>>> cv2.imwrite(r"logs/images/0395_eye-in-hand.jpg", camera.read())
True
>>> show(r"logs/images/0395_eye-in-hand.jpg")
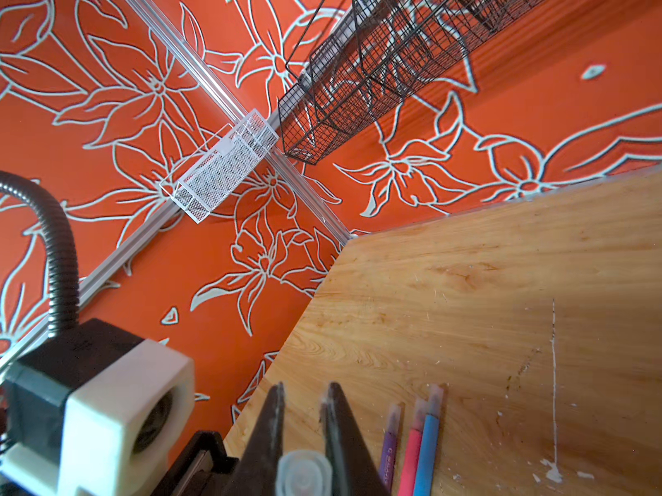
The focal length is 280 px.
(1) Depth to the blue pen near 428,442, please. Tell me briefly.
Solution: That's 33.0 cm.
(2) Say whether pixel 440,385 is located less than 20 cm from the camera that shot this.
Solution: no
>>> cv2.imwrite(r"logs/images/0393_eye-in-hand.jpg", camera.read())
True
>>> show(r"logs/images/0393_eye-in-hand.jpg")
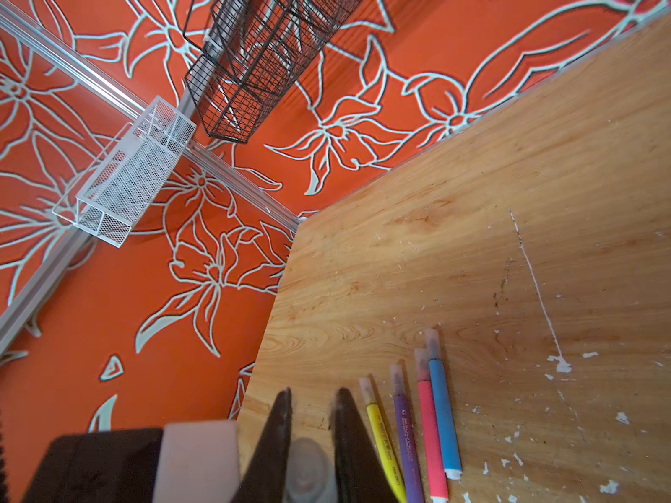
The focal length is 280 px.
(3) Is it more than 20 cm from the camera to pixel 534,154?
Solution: yes
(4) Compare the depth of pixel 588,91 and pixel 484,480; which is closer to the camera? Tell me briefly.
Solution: Pixel 484,480 is closer.
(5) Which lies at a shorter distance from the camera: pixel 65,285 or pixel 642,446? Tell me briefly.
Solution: Pixel 642,446 is closer.
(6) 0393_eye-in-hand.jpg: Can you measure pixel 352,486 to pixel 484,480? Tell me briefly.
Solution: Just about 27.4 cm.
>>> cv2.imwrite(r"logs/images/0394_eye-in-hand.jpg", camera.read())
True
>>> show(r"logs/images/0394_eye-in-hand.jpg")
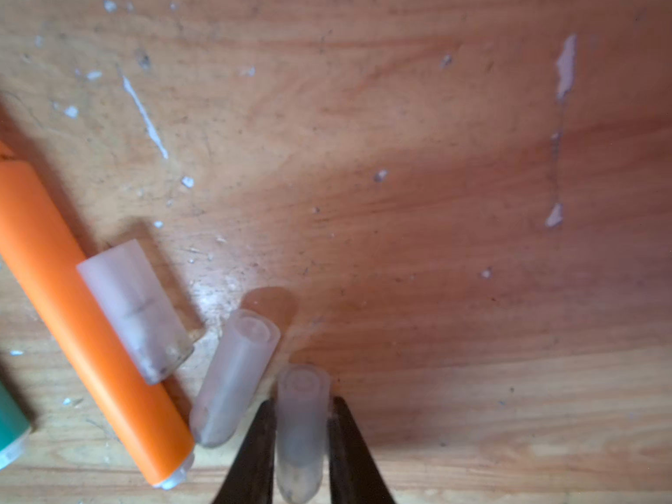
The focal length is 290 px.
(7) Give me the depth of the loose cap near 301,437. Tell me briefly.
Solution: 8.4 cm or so.
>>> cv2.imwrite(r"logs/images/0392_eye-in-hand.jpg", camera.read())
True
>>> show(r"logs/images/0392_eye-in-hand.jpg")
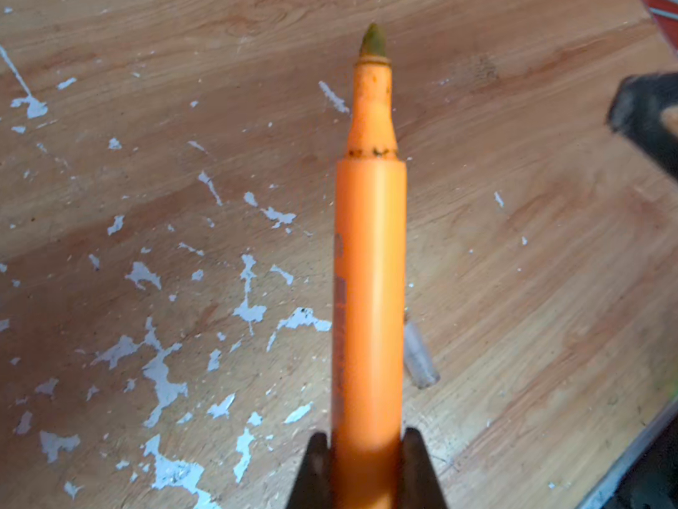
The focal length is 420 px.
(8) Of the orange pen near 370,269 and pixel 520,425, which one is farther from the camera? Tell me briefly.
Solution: Pixel 520,425 is further away.
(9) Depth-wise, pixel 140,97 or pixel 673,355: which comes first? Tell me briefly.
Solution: Closer: pixel 140,97
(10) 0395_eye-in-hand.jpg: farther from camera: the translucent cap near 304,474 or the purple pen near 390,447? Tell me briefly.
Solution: The purple pen, by depth.
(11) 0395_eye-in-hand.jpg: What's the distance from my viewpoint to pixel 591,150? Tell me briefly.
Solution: Around 43.4 cm.
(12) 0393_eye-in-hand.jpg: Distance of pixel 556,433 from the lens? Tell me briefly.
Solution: 24.4 cm or so.
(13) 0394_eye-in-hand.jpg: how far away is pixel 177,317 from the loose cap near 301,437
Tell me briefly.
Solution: Just about 5.0 cm.
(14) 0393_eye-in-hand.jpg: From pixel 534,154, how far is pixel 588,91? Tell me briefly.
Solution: Looks like 8.7 cm.
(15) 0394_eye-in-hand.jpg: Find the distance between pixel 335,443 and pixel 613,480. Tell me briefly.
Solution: approx 9.8 cm
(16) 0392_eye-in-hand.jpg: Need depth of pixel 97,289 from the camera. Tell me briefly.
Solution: Roughly 22.7 cm.
